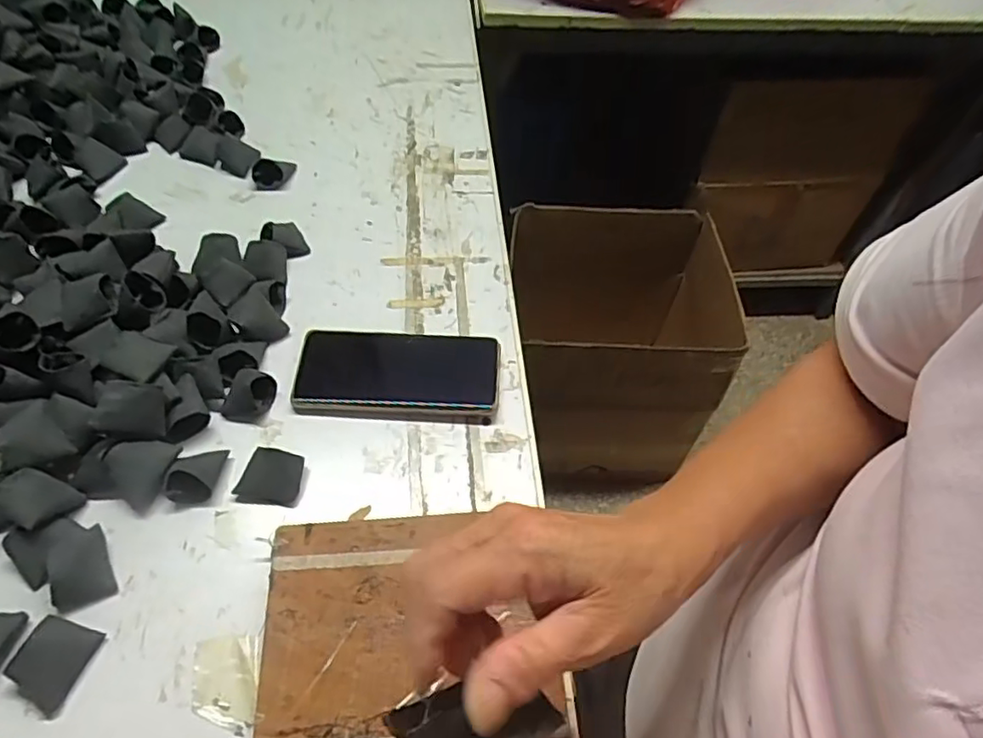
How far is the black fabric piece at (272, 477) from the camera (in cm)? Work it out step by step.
Opposite edges: (231, 491), (301, 491)
True size across the view: about 4.9 cm
Size in the image = 301 - 231 = 70 px
Focal length: about 610 px
Depth = focal length * true size / size in the image = 610 * 4.9 / 70 = 42.7 cm
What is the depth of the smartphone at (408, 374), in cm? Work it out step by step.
Opposite edges: (296, 371), (498, 380)
True size across the view: about 16.5 cm
Size in the image = sqrt((498 - 296)^2 + (380 - 371)^2) = 202 px
Depth = focal length * true size / size in the image = 610 * 16.5 / 202 = 49.8 cm
